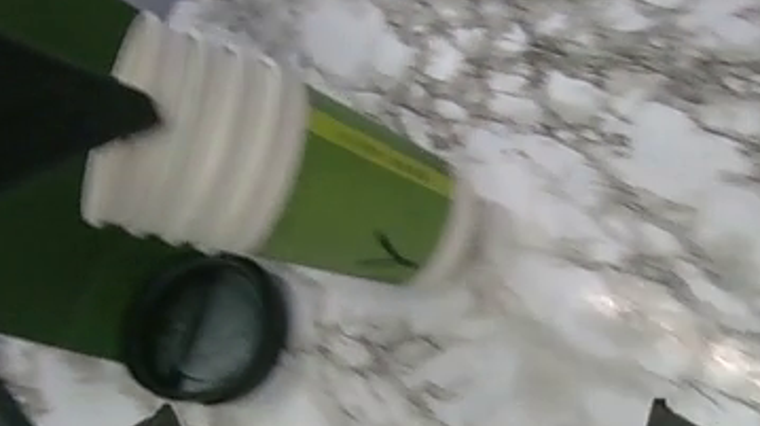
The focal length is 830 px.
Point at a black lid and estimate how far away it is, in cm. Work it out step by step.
Pixel: (208, 325)
Edge pixels: (123, 329), (286, 329)
Size in pixels = 286 - 123 = 163 px
True size ≈ 9.9 cm
Distance from the camera = focal length · true size / size in pixels = 830 · 9.9 / 163 = 50.4 cm
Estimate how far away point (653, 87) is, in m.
0.40
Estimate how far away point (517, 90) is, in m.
0.45
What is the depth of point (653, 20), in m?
0.41
